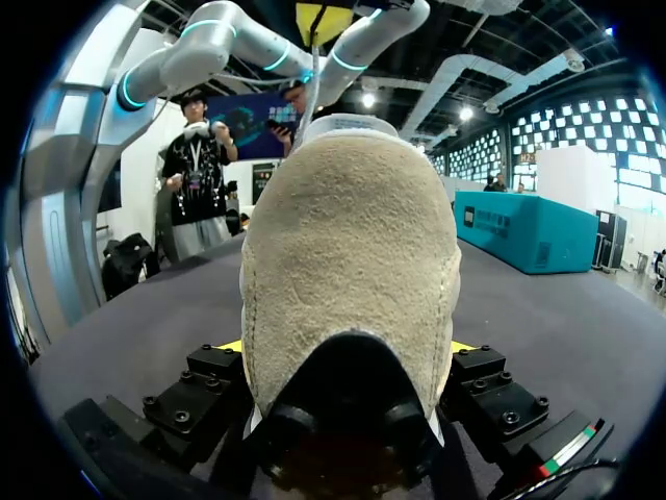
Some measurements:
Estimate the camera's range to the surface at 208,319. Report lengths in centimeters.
The z-distance from the camera to the surface at 208,319 is 17.4 cm.
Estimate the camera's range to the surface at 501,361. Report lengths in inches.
From the lens, the surface at 501,361 is about 2.5 in away.
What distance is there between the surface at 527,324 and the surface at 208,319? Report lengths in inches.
The estimated distance from the surface at 208,319 to the surface at 527,324 is 12.6 in.
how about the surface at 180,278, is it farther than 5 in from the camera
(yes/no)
Yes
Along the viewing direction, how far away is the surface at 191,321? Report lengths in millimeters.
The surface at 191,321 lies at roughly 165 mm from the camera.
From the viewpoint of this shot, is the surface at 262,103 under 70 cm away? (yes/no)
No
